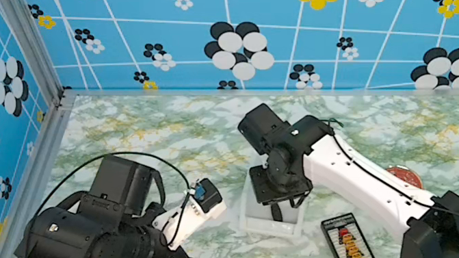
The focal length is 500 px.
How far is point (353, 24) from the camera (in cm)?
112.1
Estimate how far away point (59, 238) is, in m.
0.487
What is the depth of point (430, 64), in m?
1.208
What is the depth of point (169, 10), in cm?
109.1
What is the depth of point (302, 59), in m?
1.198
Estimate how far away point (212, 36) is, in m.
1.146
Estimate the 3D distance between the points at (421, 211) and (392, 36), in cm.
63.7
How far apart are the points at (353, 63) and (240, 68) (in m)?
0.272
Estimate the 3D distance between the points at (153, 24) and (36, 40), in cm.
26.6
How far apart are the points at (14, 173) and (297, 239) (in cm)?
63.9
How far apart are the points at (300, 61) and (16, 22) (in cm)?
63.1
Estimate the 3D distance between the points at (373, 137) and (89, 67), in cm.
69.7
